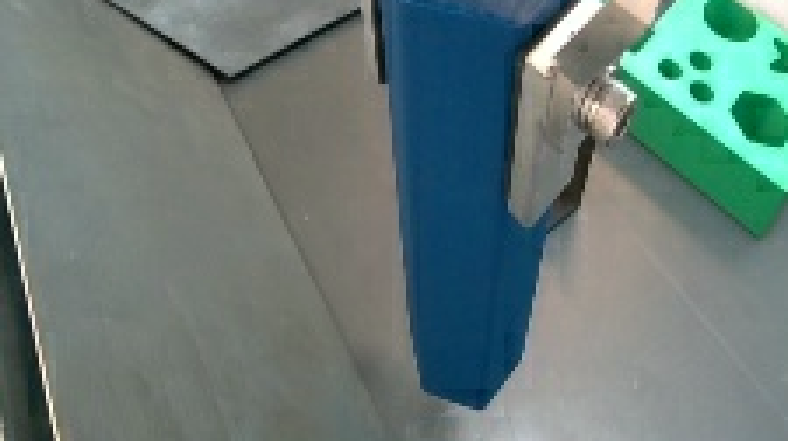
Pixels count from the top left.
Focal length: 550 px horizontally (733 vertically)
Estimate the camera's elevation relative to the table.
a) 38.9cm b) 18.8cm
a
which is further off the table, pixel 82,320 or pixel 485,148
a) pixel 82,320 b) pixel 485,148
b
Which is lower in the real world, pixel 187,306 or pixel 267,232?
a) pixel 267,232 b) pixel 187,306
a
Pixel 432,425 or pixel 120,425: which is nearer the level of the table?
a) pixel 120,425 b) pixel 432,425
b
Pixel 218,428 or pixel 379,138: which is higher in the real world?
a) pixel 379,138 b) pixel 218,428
b
